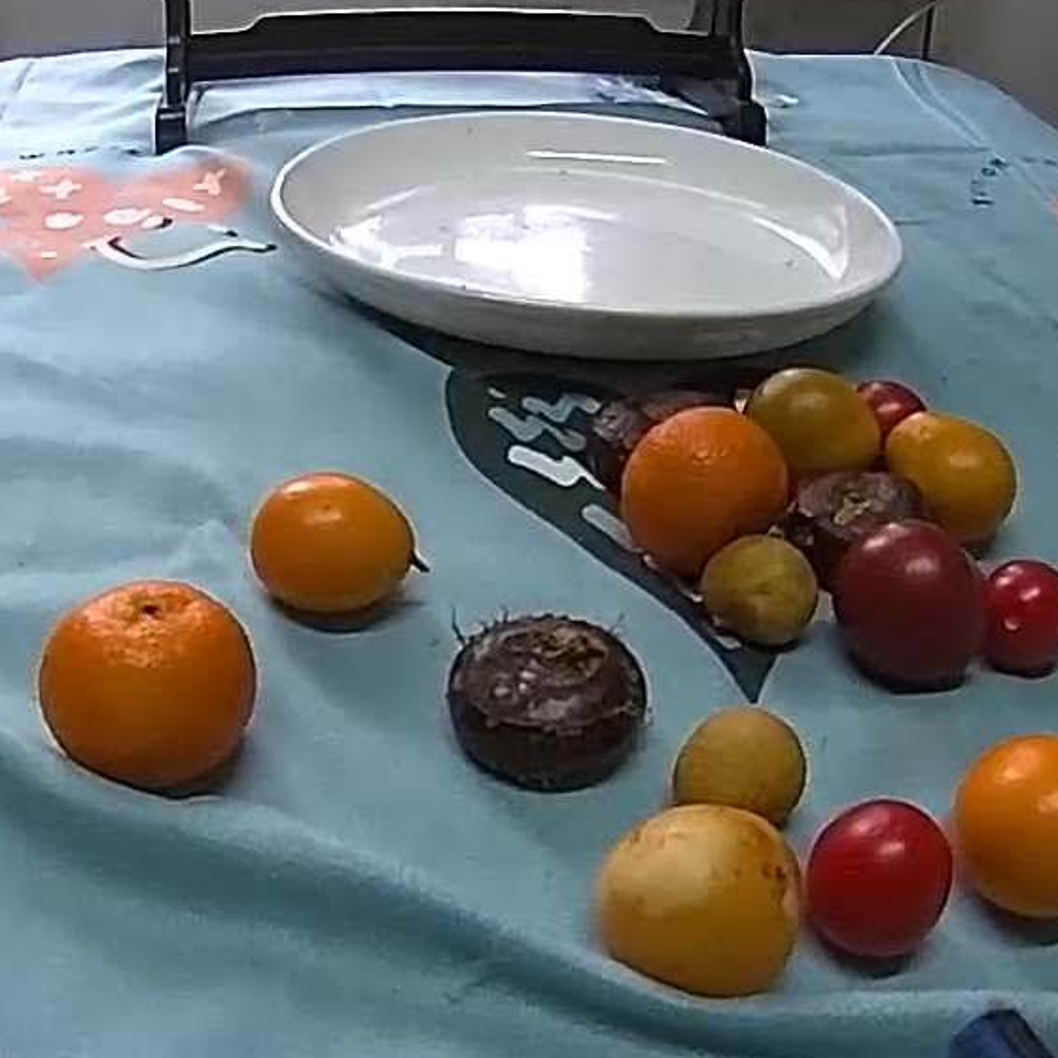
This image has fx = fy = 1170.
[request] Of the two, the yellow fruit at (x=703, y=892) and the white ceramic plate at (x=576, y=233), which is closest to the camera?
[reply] The yellow fruit, by the look of it.
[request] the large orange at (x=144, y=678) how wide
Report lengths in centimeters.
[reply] 4.5 cm or so.
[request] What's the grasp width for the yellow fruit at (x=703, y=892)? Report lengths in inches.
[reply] roughly 1.5 in
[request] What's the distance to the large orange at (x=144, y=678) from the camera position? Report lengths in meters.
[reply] That's 0.224 m.
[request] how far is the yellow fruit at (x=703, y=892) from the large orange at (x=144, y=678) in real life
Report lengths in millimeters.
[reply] Somewhere around 114 mm.
